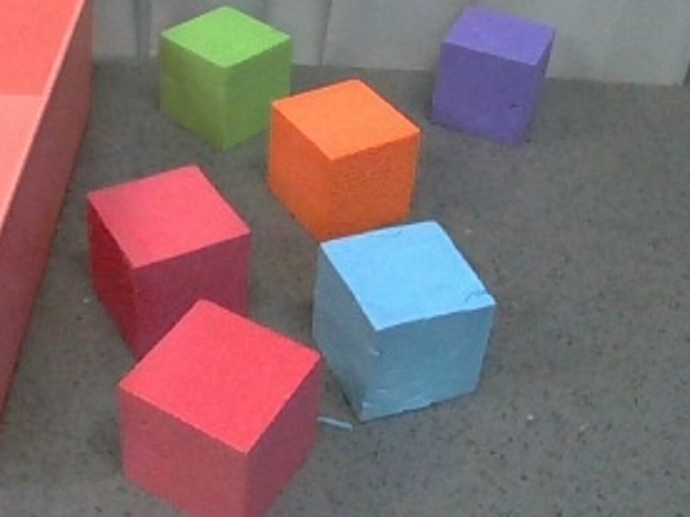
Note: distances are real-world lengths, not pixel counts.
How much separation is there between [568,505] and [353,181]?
7.78 inches

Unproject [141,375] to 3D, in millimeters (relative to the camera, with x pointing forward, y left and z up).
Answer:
(393, 80, -46)

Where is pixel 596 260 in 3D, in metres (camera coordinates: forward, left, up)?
(0.572, -0.140, 0.000)

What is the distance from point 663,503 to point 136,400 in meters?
0.230

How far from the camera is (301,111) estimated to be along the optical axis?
55.2 centimetres

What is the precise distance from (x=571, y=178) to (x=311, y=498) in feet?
0.980

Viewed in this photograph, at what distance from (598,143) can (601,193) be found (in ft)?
0.189

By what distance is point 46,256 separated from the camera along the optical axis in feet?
1.696

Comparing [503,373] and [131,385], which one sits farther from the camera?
[503,373]

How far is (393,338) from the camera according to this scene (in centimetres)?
43.3

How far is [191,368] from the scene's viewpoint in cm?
39.7

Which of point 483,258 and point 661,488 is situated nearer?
point 661,488

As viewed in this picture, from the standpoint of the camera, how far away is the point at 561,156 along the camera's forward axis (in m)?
0.654

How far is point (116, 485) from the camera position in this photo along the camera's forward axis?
42.1 cm

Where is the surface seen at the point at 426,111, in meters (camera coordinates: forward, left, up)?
(0.680, -0.055, 0.101)

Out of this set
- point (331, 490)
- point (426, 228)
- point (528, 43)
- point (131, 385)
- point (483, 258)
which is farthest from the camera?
point (528, 43)

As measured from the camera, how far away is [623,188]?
0.633m

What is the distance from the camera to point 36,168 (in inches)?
17.80

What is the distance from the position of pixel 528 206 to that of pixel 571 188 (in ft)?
0.122

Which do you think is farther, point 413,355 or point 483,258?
point 483,258

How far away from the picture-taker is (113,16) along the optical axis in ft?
2.258

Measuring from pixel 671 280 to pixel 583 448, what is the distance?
14.2 cm

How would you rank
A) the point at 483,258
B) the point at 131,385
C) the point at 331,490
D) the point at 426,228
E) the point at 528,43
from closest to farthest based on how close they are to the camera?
the point at 131,385 → the point at 331,490 → the point at 426,228 → the point at 483,258 → the point at 528,43
